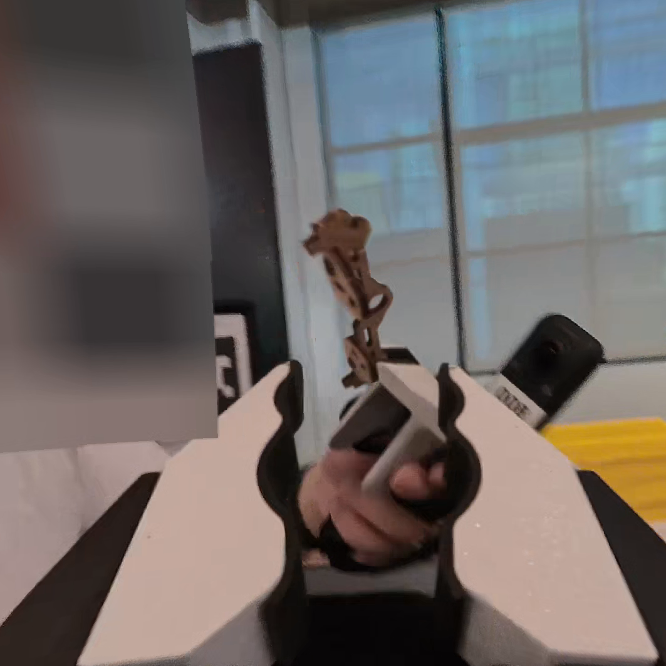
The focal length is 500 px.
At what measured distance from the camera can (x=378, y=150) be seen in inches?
123.33

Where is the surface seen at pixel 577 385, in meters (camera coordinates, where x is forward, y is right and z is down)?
(0.280, 0.145, 0.032)

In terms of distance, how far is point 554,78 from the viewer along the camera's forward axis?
9.600ft

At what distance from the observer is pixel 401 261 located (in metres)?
3.08

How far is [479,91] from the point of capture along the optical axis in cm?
301.6

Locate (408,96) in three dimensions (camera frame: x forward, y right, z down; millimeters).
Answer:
(3100, 474, -1317)

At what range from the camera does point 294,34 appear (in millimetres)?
3158

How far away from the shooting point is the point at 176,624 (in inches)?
2.51

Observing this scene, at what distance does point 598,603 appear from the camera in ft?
0.20

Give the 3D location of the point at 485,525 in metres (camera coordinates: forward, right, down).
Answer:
(0.075, 0.025, 0.031)

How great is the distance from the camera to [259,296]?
61.93 inches

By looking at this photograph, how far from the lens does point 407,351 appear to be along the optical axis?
0.20m
